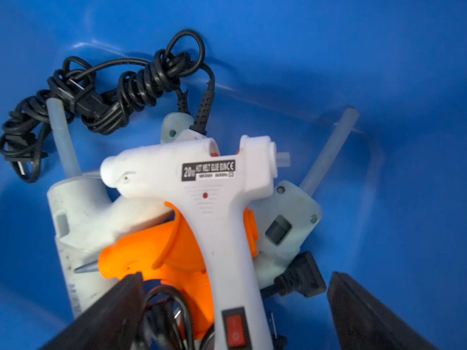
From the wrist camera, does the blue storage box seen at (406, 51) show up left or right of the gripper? Right.
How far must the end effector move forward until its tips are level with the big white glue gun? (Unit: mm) 24 mm.
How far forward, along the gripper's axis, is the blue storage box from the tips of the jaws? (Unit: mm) 65 mm.
